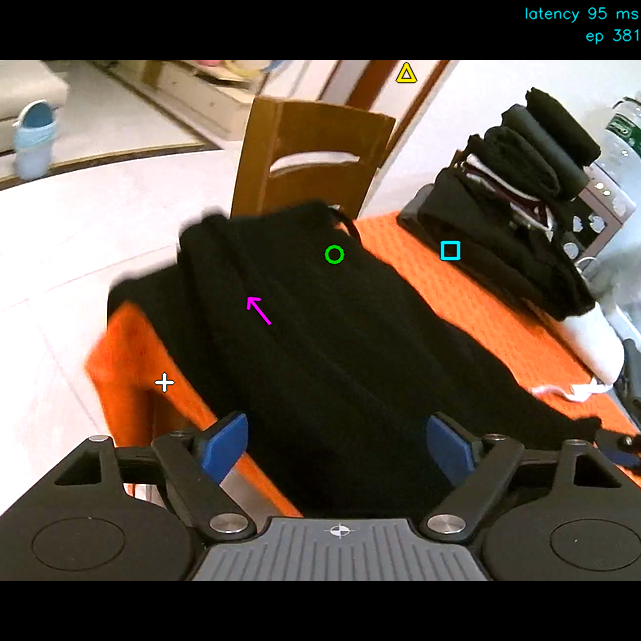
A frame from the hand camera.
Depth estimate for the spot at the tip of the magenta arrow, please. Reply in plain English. I'd estimate 9.3 in.
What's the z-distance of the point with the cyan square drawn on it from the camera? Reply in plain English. The point with the cyan square drawn on it sits about 20.7 in away.
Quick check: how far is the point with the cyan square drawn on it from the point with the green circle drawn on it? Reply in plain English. The distance is about 11.5 in.
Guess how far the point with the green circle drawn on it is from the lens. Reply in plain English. The camera is 12.0 in from the point with the green circle drawn on it.
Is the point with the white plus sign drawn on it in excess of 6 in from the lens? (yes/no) Yes
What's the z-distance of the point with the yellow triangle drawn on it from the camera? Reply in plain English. That's 115.8 in.
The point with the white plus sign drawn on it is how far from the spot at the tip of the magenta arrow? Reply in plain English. Roughly 5.3 in in a straight line.
